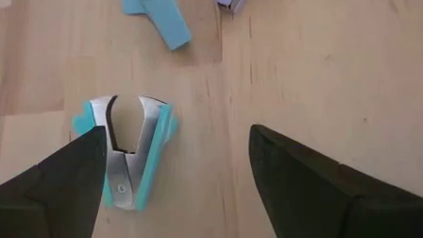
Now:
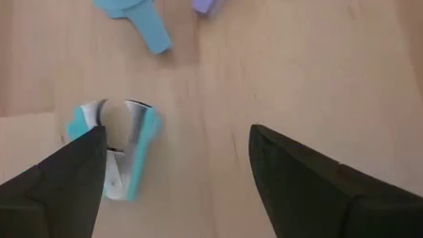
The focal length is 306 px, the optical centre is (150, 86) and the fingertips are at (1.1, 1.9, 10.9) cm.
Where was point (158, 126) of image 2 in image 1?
[174, 125]
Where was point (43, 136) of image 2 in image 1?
[50, 135]
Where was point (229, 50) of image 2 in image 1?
[254, 47]
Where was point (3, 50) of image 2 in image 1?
[15, 46]
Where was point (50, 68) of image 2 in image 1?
[61, 64]
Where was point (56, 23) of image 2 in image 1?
[70, 19]
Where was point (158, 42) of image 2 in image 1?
[176, 36]
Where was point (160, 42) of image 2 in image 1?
[178, 35]
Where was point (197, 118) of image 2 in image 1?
[218, 118]
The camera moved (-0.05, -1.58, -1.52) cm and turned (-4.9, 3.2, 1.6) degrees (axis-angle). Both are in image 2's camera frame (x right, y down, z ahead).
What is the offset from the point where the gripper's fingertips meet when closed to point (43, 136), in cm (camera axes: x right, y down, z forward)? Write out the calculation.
Same point in image 1: (50, 135)
Lens distortion: small
With the camera's turn undone = (50, 135) rotated by (4.9, -3.2, -1.6) degrees = (33, 112)
Shift in y = 112 - 136 = -24 px
Pixels from centre = 112 - 86 = 26 px
Depth = (focal length * move down - pixels from centre * move ahead) / shift = (306 * (-1.58) - 26 * (-1.52)) / (-24) = (-483.48 - (-39.52)) / (-24) = -443.96 / (-24) = 18.5 cm
Right of the camera = (x - centre x) * depth / focal length = (43 - 150) * 18.5 / 306 = -6.5 cm
Down from the camera = (y - centre y) * depth / focal length = (136 - 86) * 18.5 / 306 = 3.0 cm
From the fingertips = (right, down, depth) - fingertips = (-6.5, 3.0, 18.5) - (1.1, 1.9, 10.9) = (-7.6, 1.1, 7.6) cm
Between the fingers? no
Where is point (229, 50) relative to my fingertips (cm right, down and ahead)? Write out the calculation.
Same point in image 1: (254, 47)
Lens distortion: small
With the camera's turn undone = (254, 47) rotated by (4.9, -3.2, -1.6) degrees = (235, 18)
Shift in y = 18 - 50 = -32 px
Pixels from centre = 18 - 86 = -68 px
Depth = (focal length * move down - pixels from centre * move ahead) / shift = (306 * (-1.58) - (-68) * (-1.52)) / (-32) = (-483.48 - 103.36) / (-32) = -586.84 / (-32) = 18.3 cm
Right of the camera = (x - centre x) * depth / focal length = (229 - 150) * 18.3 / 306 = 4.7 cm
Down from the camera = (y - centre y) * depth / focal length = (50 - 86) * 18.3 / 306 = -2.2 cm
From the fingertips = (right, down, depth) - fingertips = (4.7, -2.2, 18.3) - (1.1, 1.9, 10.9) = (3.6, -4.1, 7.4) cm
Between the fingers? no
